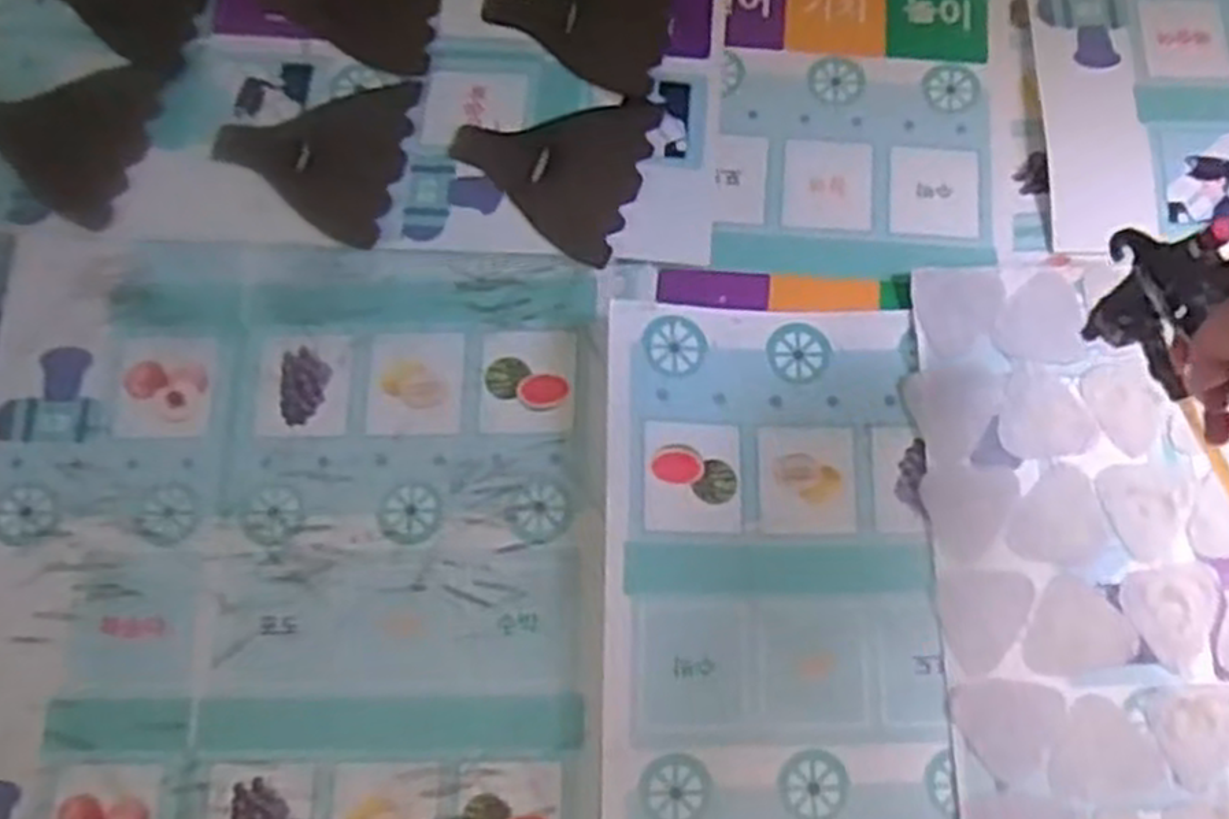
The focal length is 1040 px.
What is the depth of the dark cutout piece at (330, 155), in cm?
67.1
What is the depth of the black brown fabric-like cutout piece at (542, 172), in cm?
67.1
